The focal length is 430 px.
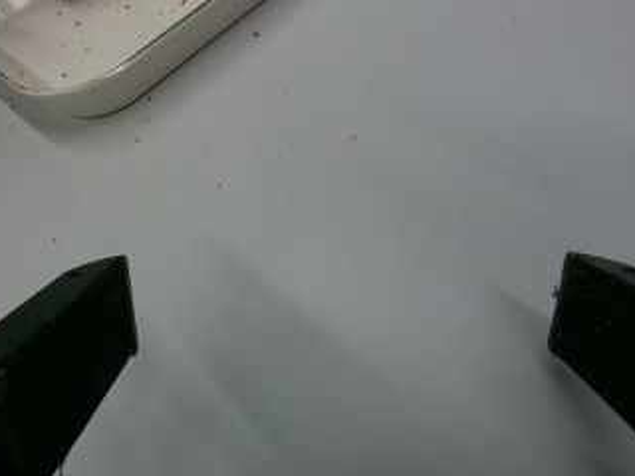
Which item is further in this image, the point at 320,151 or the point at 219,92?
the point at 219,92

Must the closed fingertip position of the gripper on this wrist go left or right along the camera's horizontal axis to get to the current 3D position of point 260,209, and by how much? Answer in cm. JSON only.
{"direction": "left", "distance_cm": 2.2}

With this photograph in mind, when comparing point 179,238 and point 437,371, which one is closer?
point 437,371

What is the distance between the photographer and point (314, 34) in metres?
0.170

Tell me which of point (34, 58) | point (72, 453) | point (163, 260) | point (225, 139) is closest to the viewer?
point (72, 453)

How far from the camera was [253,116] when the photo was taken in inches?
5.98

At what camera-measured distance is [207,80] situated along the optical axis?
16.5 cm

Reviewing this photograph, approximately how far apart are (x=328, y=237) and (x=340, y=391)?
0.140 feet

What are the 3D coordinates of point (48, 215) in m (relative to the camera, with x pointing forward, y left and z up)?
(0.140, 0.090, 0.008)

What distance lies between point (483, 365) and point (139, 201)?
11.2cm

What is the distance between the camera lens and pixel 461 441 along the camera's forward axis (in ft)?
0.309

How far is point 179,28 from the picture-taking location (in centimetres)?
15.3

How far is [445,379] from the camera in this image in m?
0.101

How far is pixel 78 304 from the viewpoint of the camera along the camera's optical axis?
2.73 inches

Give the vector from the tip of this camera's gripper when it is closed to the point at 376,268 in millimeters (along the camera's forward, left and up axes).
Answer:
(4, -11, -2)

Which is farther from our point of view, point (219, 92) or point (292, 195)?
point (219, 92)

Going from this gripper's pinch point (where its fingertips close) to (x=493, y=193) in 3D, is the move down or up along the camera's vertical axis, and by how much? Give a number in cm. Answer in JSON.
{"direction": "up", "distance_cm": 1.9}

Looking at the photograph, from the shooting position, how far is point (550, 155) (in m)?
0.129

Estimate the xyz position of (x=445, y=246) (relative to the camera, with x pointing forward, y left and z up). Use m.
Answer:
(0.118, -0.034, -0.002)

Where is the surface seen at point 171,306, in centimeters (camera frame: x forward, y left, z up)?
(11.8, 4.1, -1.9)

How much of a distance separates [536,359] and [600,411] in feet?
0.050

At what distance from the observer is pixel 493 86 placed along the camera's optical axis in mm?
145

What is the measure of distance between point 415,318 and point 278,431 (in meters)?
0.043

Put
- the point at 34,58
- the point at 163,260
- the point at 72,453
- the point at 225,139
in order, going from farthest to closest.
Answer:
1. the point at 34,58
2. the point at 225,139
3. the point at 163,260
4. the point at 72,453

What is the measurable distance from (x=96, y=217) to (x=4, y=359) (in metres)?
0.092

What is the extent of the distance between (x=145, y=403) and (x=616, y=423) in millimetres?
106

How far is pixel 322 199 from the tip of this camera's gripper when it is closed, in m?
0.026
